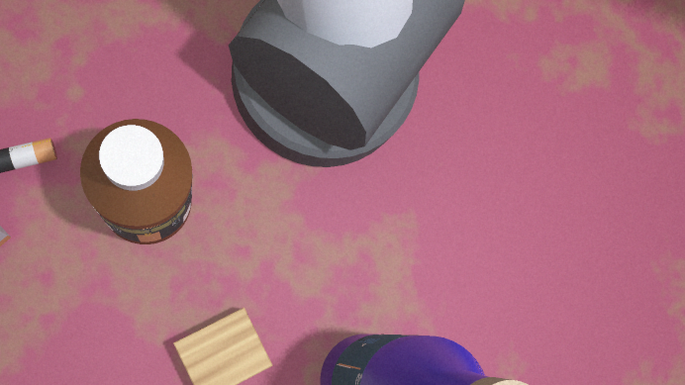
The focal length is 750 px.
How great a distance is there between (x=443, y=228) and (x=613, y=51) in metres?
0.19

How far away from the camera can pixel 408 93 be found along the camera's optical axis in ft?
1.63

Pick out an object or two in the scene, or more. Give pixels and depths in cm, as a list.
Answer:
- block (223, 354): 45.4 cm
- battery (12, 157): 46.0 cm

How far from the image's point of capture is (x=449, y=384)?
11.99 inches

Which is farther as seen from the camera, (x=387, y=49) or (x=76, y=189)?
(x=76, y=189)

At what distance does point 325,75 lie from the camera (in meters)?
0.38

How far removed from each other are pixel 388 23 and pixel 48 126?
0.24 metres

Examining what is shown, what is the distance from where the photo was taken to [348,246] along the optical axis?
0.51m

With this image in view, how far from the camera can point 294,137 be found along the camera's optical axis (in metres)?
0.48

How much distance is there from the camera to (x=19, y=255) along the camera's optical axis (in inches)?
18.25

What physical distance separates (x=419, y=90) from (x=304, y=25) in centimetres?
17.8

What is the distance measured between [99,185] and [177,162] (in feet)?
0.14

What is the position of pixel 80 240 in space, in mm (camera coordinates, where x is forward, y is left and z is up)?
(473, 166, -31)

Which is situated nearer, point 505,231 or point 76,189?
point 76,189

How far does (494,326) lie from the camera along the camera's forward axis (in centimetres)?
51.7

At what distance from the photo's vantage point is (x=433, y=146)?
1.744 ft

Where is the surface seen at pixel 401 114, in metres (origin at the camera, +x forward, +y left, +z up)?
(0.494, -0.038, 0.051)

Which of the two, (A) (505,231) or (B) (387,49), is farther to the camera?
(A) (505,231)
